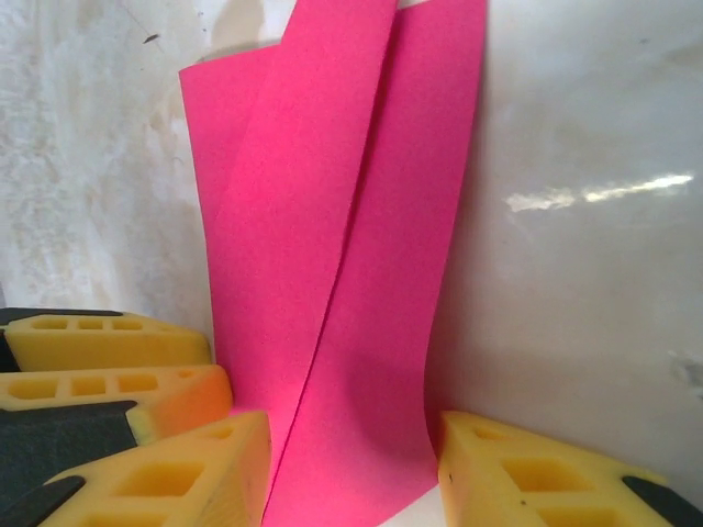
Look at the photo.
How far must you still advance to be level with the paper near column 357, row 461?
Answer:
Something like 0.006 metres.
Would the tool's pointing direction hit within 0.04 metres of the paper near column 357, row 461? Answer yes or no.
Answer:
yes
